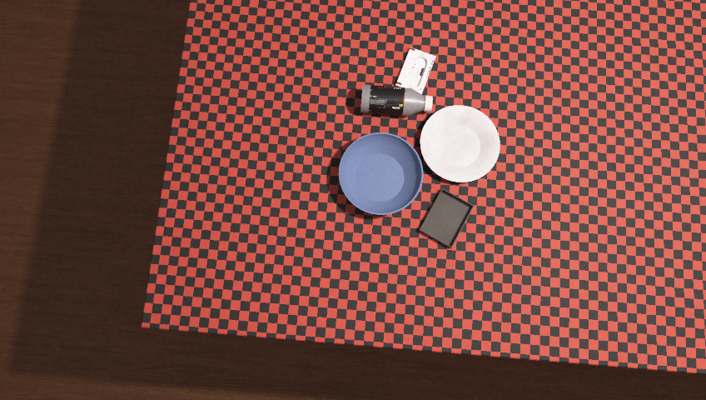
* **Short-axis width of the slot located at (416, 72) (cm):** 2.7
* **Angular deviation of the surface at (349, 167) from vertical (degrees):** 45
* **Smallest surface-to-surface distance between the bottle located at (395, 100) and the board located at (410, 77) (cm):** 1.0
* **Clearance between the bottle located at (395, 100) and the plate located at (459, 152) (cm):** 0.6
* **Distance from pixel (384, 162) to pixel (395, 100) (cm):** 11.5
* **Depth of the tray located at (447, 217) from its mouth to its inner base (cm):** 1.2
